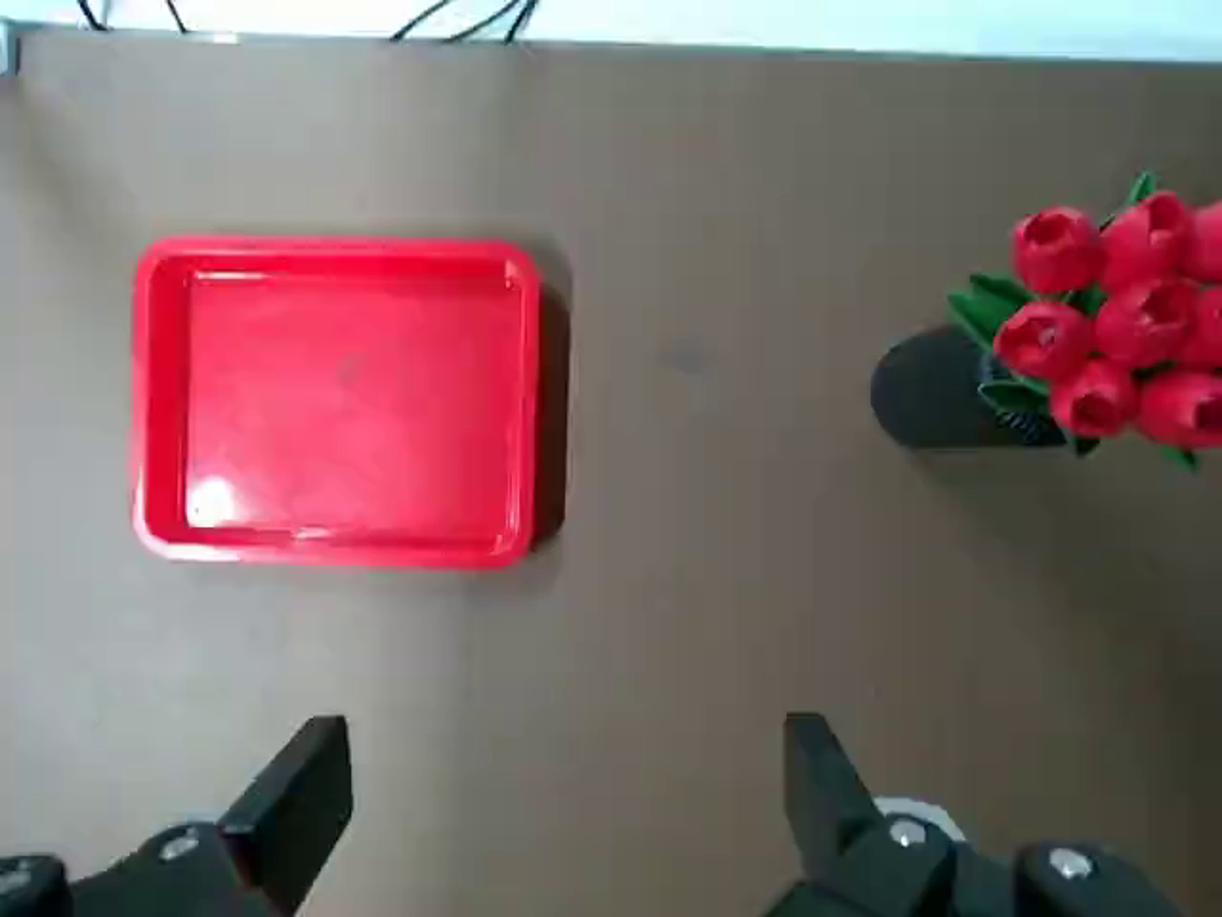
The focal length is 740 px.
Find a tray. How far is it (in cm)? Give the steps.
Location: (337, 392)
Opposite edges: (134, 395), (535, 405)
Apparent size = sqrt((535 - 134)^2 + (405 - 395)^2) = 401 px
True size: about 33.0 cm
Distance from the camera = focal length * true size / apparent size = 740 * 33.0 / 401 = 60.9 cm
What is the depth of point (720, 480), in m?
0.62
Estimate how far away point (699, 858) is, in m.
0.63
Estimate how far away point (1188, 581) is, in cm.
61.5
